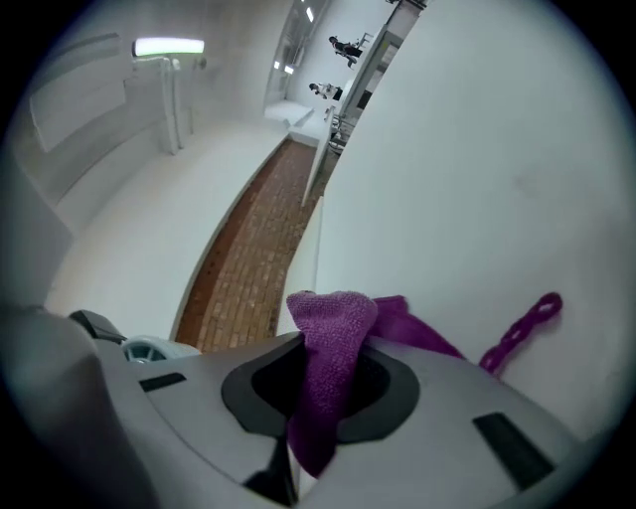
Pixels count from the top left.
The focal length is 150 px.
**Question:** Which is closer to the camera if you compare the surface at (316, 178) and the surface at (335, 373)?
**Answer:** surface at (335, 373)

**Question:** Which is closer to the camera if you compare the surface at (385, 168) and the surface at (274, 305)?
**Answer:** surface at (385, 168)

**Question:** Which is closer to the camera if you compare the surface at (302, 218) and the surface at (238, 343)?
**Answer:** surface at (238, 343)

